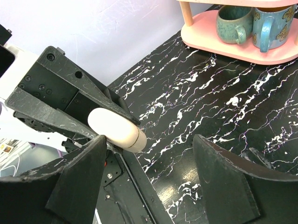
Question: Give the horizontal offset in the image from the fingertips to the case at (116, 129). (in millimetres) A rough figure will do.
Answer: 26 mm left or so.

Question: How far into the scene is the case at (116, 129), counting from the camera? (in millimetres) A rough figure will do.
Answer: About 149 mm from the camera.

